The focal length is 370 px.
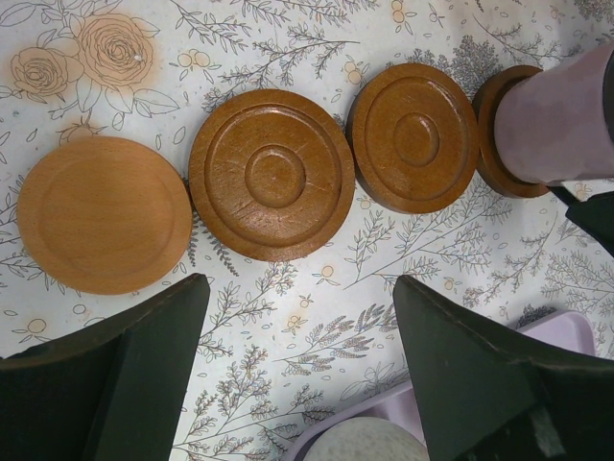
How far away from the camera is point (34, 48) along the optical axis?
20.0 centimetres

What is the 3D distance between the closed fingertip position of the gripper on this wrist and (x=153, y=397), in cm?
6.8

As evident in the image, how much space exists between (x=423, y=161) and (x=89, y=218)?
0.23 m

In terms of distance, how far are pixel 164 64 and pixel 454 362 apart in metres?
0.22

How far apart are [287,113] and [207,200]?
75 mm

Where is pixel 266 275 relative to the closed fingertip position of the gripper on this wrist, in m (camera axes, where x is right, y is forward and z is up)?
(-0.025, 0.099, -0.008)

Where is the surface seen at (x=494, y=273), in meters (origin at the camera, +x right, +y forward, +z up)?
(0.158, 0.316, -0.032)

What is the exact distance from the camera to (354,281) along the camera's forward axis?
10.68 inches

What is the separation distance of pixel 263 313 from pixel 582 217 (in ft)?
0.79

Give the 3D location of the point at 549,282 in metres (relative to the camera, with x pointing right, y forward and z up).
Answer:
(0.220, 0.338, -0.043)

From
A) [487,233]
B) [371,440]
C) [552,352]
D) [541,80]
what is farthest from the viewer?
[487,233]

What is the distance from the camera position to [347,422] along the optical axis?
24.9cm

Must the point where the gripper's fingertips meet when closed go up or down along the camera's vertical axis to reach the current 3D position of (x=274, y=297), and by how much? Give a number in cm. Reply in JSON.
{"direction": "down", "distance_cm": 2.3}

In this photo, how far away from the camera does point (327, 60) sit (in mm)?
257

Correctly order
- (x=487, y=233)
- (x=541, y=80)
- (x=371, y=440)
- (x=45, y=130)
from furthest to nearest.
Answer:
1. (x=487, y=233)
2. (x=541, y=80)
3. (x=371, y=440)
4. (x=45, y=130)

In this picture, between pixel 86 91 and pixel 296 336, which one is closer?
pixel 86 91

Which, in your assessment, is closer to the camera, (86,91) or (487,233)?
(86,91)

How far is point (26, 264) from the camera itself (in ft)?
0.67

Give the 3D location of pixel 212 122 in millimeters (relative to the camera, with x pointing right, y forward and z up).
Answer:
(-58, 222, 67)

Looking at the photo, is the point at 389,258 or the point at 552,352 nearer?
the point at 552,352

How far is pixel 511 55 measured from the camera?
1.023ft

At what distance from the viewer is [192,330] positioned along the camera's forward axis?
13.0 cm

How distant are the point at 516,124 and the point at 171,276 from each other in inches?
10.32

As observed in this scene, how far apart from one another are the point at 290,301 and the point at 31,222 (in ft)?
0.51

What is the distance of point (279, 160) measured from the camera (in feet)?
0.79

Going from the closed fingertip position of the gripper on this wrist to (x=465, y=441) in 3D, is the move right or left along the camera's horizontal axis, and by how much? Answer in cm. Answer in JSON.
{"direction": "right", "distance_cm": 4.0}

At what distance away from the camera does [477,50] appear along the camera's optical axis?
0.30 metres
